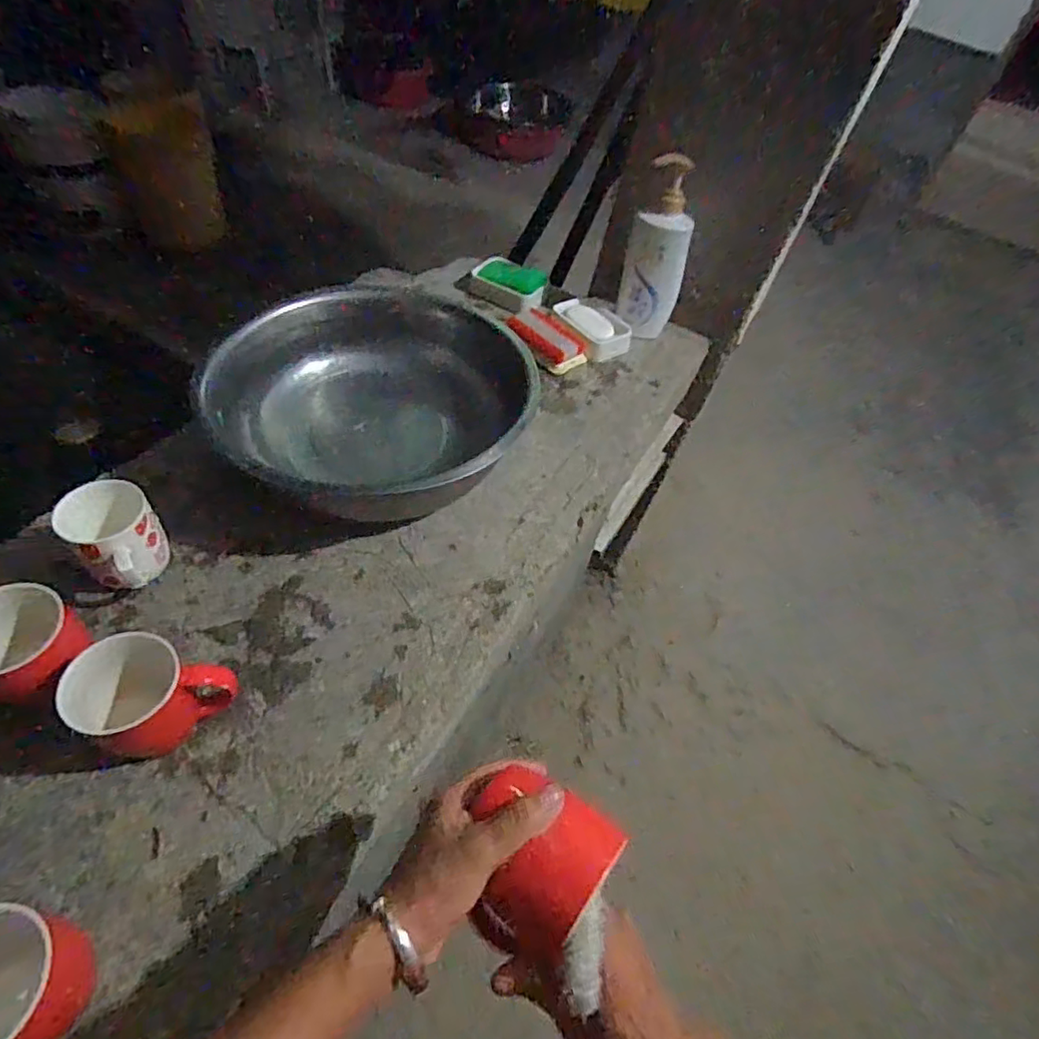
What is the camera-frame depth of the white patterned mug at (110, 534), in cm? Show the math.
Opposite edges: (77, 487), (155, 580)
Real size across the view: about 11.4 cm
Size in the image = sqrt((155 - 77)^2 + (580 - 487)^2) = 121 px
Focal length: about 600 px
Distance from the camera = focal length * real size / size in the image = 600 * 11.4 / 121 = 56.5 cm
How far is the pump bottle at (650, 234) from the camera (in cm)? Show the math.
Opposite edges: (678, 153), (638, 339)
Real size across the view: about 27.5 cm
Size in the image = sqrt((678 - 638)^2 + (339 - 153)^2) = 190 px
Distance from the camera = focal length * real size / size in the image = 600 * 27.5 / 190 = 86.8 cm
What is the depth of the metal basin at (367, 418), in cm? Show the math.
Opposite edges: (192, 403), (538, 403)
Real size across the view: about 42.3 cm
Size in the image = 538 - 192 = 346 px
Distance from the camera = focal length * real size / size in the image = 600 * 42.3 / 346 = 73.4 cm
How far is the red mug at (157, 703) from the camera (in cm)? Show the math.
Opposite edges: (53, 696), (236, 695)
Real size across the view: about 14.7 cm
Size in the image = sqrt((236 - 53)^2 + (696 - 695)^2) = 183 px
Distance from the camera = focal length * real size / size in the image = 600 * 14.7 / 183 = 48.2 cm
